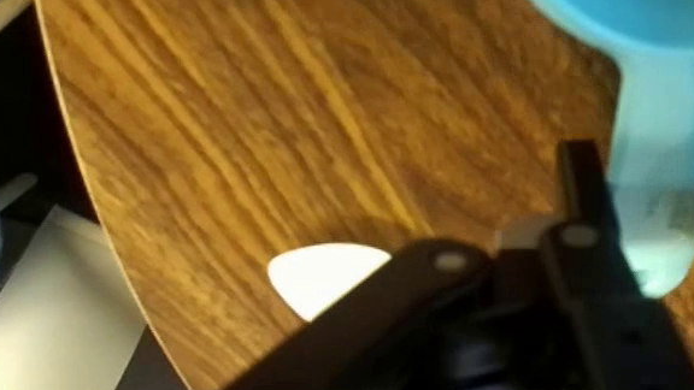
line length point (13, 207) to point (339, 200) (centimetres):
194.0
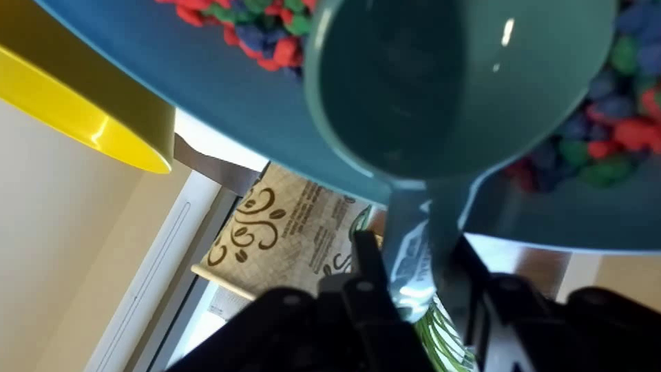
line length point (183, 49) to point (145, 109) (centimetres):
11.3
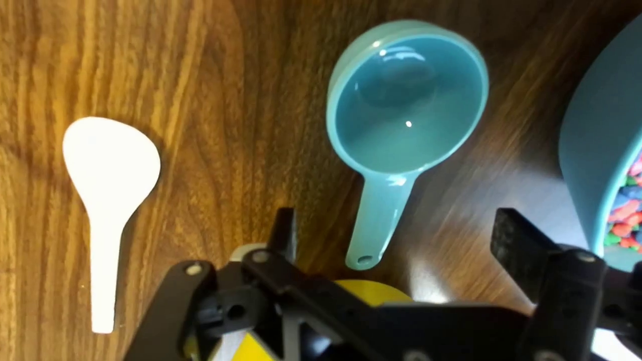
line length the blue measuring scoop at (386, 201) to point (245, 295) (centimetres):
9.4
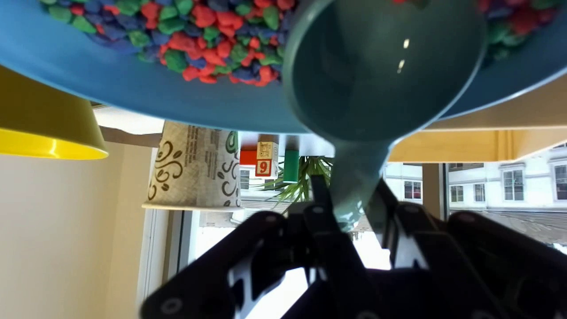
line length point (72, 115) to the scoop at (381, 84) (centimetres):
25.5
